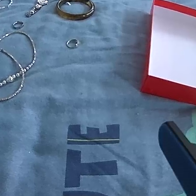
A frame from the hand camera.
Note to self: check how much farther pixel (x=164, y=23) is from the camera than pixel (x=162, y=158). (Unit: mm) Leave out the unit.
137
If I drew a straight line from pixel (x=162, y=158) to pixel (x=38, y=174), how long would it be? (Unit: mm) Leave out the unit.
143
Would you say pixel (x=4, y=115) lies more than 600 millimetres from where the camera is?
No.
